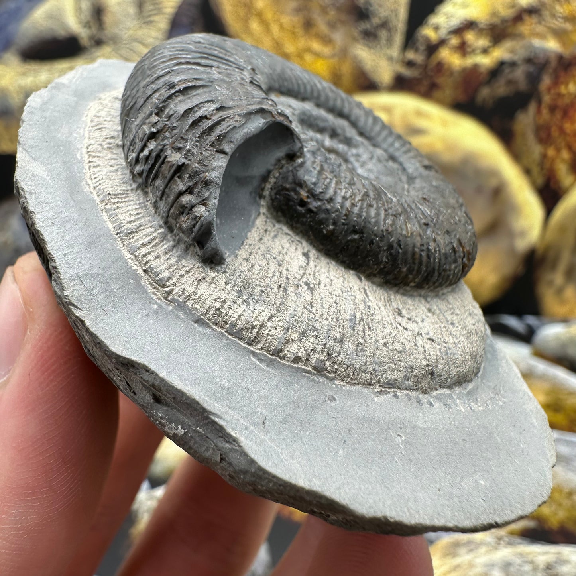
| longest extent of the dark brown shell @ (286, 160) | 5.6 cm |
| the dark brown shell @ (286, 160) depth (from camera) | 10.8 cm |
